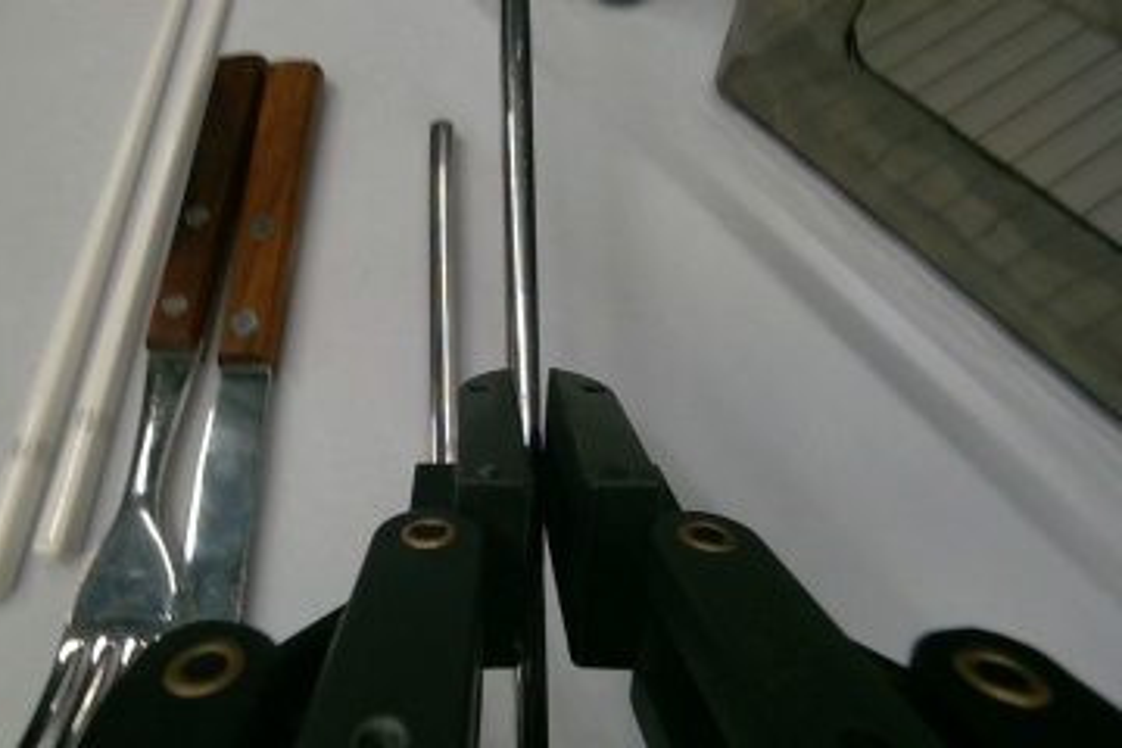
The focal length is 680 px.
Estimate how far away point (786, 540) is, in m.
0.14
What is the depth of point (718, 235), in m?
0.17
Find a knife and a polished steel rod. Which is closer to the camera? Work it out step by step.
Knife: at (225, 500), depth: about 14.5 cm
Polished steel rod: at (441, 132), depth: about 18.8 cm
Compare the depths: 14.5 < 18.8
Closer to the camera: knife
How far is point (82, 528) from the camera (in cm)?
14.7
